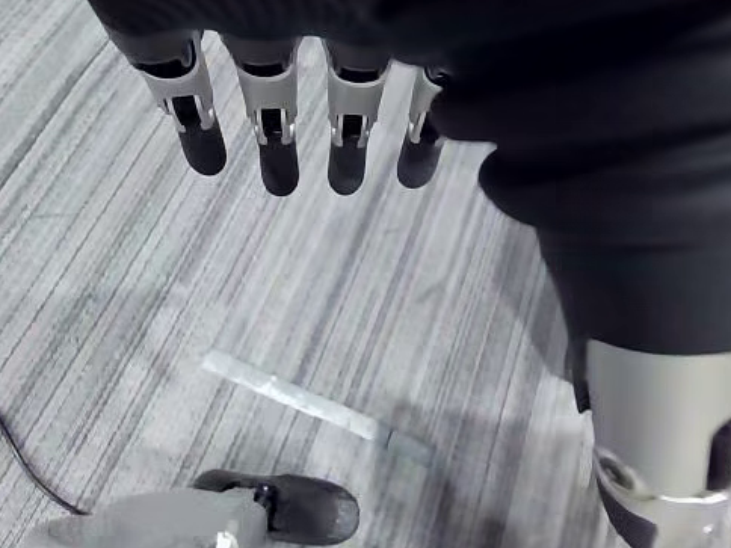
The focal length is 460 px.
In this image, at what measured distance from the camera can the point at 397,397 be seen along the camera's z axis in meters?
0.58

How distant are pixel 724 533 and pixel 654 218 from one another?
29.37 inches

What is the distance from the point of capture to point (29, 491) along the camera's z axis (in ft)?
1.63

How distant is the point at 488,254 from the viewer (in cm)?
65.1

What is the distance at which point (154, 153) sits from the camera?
631 millimetres

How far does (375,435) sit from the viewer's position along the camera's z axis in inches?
22.08

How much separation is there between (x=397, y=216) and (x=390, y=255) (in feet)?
0.20

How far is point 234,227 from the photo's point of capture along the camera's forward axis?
0.61 metres

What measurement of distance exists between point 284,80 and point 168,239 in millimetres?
510

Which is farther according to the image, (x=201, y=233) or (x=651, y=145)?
(x=201, y=233)

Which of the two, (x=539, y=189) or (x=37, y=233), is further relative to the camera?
(x=37, y=233)

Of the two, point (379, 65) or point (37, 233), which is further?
point (37, 233)

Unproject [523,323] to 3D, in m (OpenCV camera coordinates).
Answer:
(0.218, 0.069, 0.627)

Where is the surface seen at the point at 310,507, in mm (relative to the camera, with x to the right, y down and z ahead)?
(-61, 259, 514)

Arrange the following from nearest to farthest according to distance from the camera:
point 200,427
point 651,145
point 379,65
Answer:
1. point 651,145
2. point 379,65
3. point 200,427

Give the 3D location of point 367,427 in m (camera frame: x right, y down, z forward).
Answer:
(0.003, 0.188, 0.562)

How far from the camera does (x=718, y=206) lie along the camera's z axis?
6.5 cm

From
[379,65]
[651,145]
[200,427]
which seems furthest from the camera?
[200,427]

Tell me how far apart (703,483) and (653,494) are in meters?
0.01

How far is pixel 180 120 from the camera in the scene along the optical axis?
15.0 cm

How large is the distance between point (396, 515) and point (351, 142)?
50.3 centimetres

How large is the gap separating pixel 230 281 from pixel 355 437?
0.823 feet

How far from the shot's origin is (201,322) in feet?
1.89
